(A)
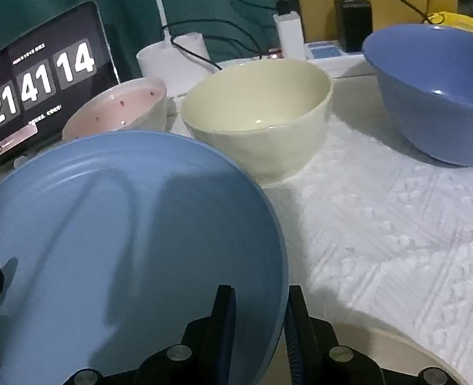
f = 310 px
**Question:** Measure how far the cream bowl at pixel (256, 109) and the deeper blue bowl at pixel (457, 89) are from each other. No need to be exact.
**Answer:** Close to 21cm.

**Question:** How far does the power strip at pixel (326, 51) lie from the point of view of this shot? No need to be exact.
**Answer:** Estimated at 35cm.

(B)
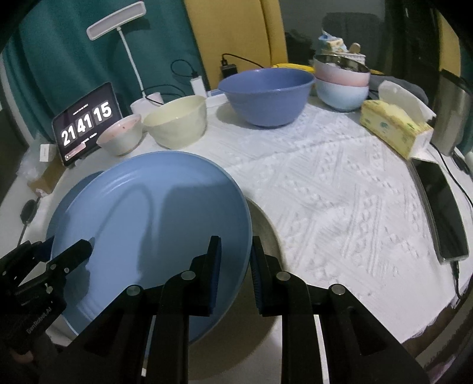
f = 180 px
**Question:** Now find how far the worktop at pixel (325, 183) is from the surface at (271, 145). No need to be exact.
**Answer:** Straight line: 10cm.

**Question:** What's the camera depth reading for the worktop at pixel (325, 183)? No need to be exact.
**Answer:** 20cm from the camera.

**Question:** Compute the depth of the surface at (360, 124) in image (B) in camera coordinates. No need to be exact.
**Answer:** 26cm, roughly.

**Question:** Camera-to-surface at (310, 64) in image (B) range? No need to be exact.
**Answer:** It's 58cm away.

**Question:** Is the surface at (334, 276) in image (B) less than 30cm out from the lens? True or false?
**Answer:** True

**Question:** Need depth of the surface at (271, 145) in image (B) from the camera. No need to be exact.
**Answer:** 26cm, roughly.

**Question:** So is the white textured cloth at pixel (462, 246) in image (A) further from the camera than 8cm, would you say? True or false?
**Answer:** True

